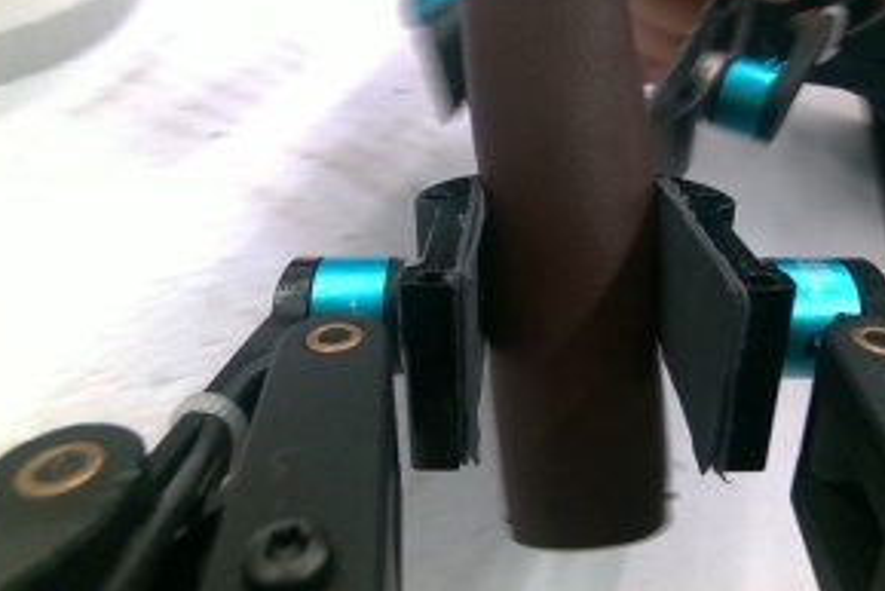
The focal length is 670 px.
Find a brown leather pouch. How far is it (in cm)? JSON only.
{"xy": [555, 102], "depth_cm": 9.5}
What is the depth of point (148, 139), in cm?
17.7
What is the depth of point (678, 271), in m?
0.089
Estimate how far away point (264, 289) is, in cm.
16.0
